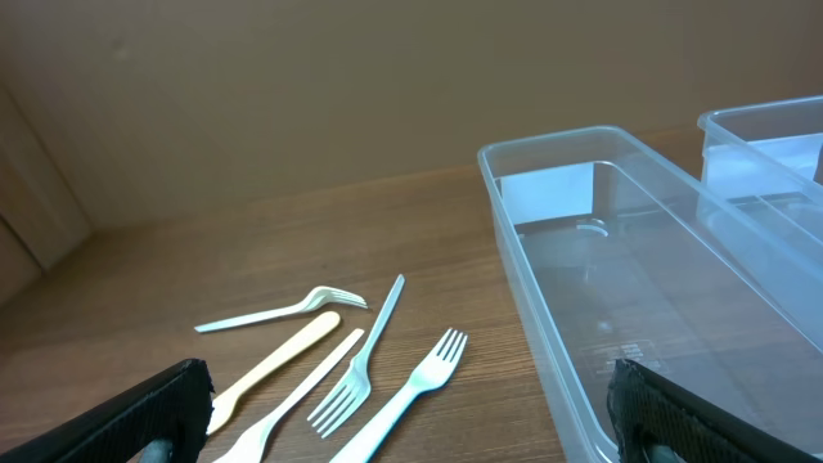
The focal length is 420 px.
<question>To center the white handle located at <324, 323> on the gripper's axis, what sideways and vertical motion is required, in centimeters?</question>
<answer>Left: 7.7 cm, down: 16.2 cm.</answer>
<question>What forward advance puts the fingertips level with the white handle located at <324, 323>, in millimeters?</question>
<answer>225 mm.</answer>
